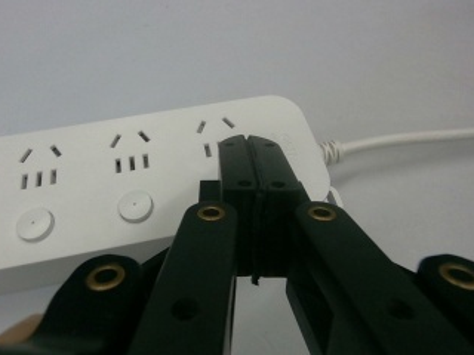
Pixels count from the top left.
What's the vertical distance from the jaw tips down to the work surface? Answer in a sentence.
The fingertips are 0.062 meters off the work surface.
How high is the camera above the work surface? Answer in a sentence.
The camera is 0.160 meters above the work surface.
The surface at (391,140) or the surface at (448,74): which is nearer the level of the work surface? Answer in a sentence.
The one that's lower is the surface at (448,74).
